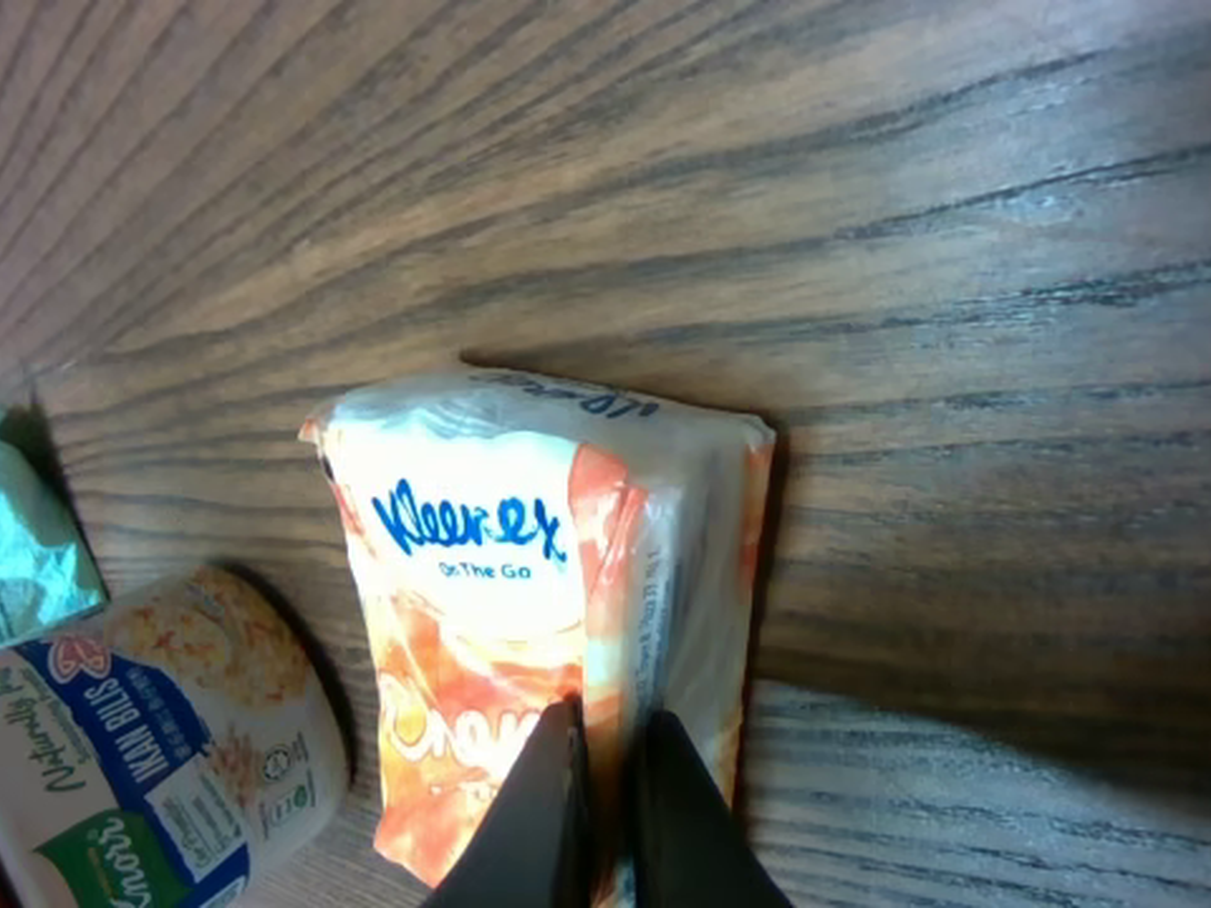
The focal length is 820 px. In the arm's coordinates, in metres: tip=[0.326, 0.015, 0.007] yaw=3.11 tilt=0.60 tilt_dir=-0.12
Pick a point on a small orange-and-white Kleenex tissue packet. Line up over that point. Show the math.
Small orange-and-white Kleenex tissue packet: pixel (503, 581)
Spot straight below the gripper: (693, 675)
Error right in the image ≈ -0.017 m
Error up in the image ≈ 0.017 m
Image right, in the arm's axes = (cos(yaw), sin(yaw)) = (cos(3.11), sin(3.11)) = (-1.000, 0.032)
Image up, in the arm's axes = (-sin(yaw), cos(yaw)) = (-0.032, -1.000)
Move = error right * image right + error up * image up = -0.017 * (-1.000, 0.032) + 0.017 * (-0.032, -1.000) = (0.016, -0.018) m
New position = tip + move = (0.326, 0.015) + (0.016, -0.018) = (0.342, -0.003) m
Distance to move = sqrt(0.016^2 + (-0.018)^2) = 0.024 m
Already lined up (within 0.02 m)? 0.024 >= 0.02, so no
